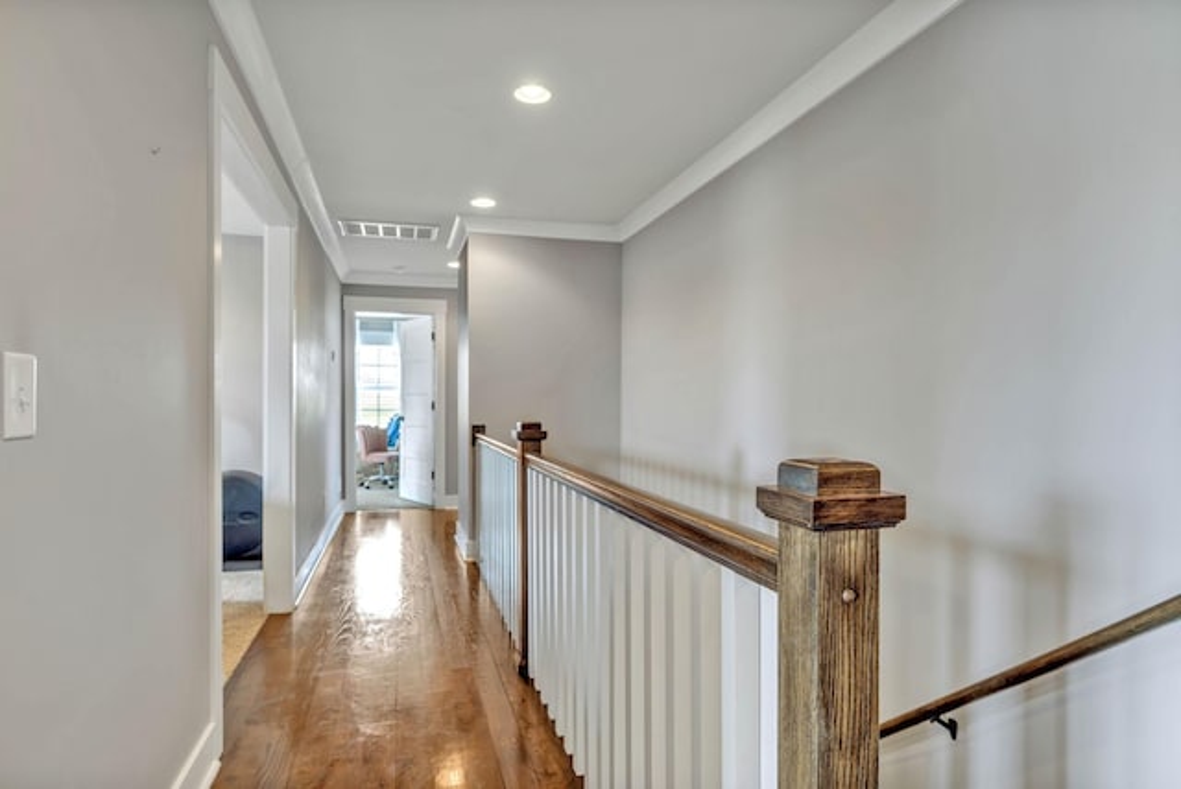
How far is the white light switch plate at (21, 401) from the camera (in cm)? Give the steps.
Edges: (20, 353), (19, 439)
Physical size ≈ 13.0 cm
Size in pixels = √((20 - 19)² + (439 - 353)²) = 86 px
Focal length ≈ 640 px
Depth = focal length · physical size / size in pixels = 640 · 13.0 / 86 = 96.7 cm
